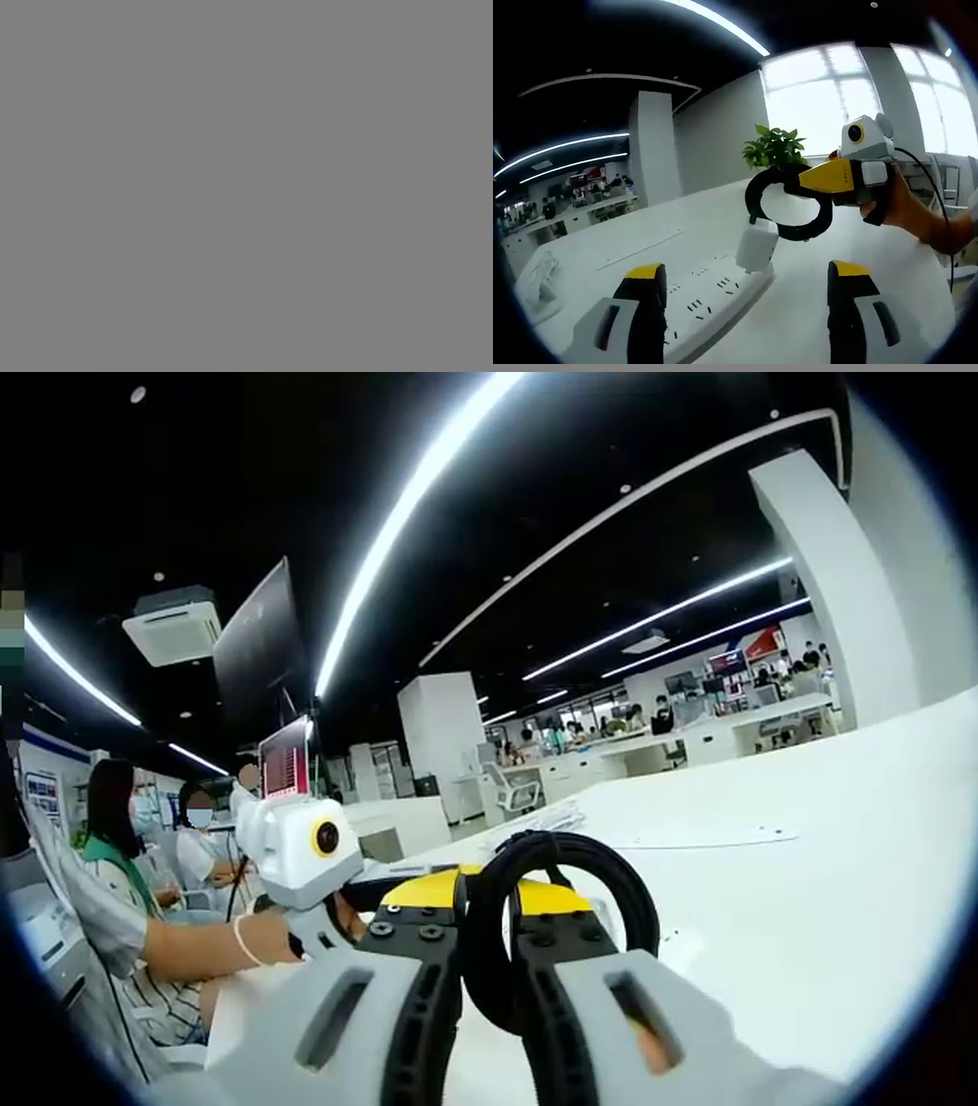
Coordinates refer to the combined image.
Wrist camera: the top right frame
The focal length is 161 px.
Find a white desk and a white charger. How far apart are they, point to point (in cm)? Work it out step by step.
White desk: at (811, 303), depth ≈ 13.4 cm
White charger: at (756, 244), depth ≈ 13.9 cm
Offset across the image ≈ 10.1 cm
Depth offset = 13.9 - 13.4 = 0.5 cm
Total distance = √(offset across the image² + depth offset²) = √(10.1² + 0.5²) = 10.1 cm
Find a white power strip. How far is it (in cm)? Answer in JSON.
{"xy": [709, 294], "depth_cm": 14.2}
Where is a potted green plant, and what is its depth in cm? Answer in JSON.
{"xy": [774, 147], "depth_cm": 82.7}
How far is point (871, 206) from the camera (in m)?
0.148
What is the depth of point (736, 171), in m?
2.836
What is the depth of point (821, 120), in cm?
186.5
